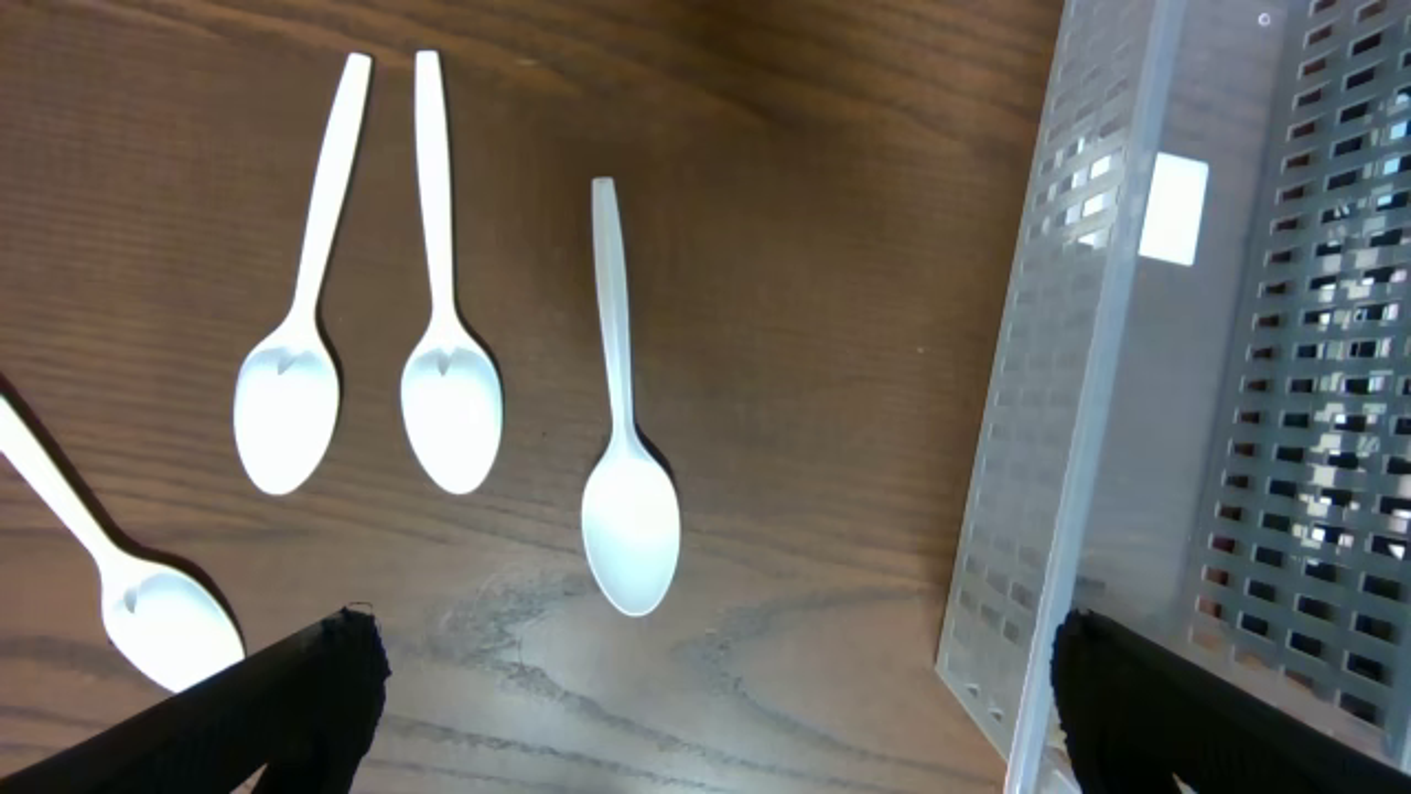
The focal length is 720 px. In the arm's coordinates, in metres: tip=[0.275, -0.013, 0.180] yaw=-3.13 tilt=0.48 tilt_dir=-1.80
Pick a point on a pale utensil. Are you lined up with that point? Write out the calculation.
Pale utensil: pixel (287, 384)
Where the gripper would land: (651, 487)
Offset right in the picture ≈ -0.137 m
Offset up in the picture ≈ 0.040 m
Picture right, in the arm's axes = (cos(yaw), sin(yaw)) = (cos(-3.13), sin(-3.13)) = (-1.000, -0.012)
Picture up, in the arm's axes = (-sin(yaw), cos(yaw)) = (0.012, -1.000)
Move = offset right × picture right + offset up × picture up = -0.137 × (-1.000, -0.012) + 0.040 × (0.012, -1.000) = (0.137, -0.038) m
Target = tip + move = (0.275, -0.013) + (0.137, -0.038) = (0.412, -0.051) m
Length of the move = √(0.137² + (-0.038)²) = 0.142 m
Lined up (within 0.02 m)? 0.142 ≥ 0.02, so no
